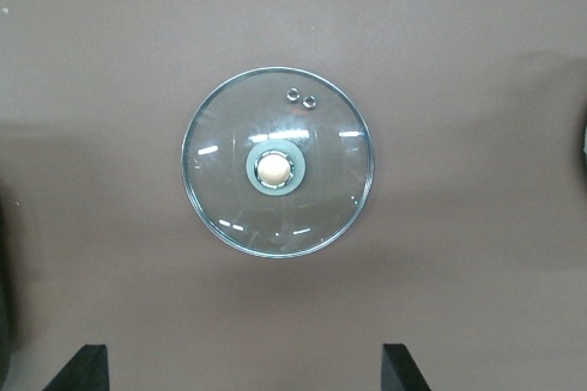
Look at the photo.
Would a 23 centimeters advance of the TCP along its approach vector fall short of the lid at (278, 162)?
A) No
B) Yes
B)
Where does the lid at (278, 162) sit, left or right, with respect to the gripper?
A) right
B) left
A)
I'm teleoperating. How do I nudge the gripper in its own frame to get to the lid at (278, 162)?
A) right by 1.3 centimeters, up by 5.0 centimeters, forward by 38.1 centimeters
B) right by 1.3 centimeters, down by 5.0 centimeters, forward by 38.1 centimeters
A)
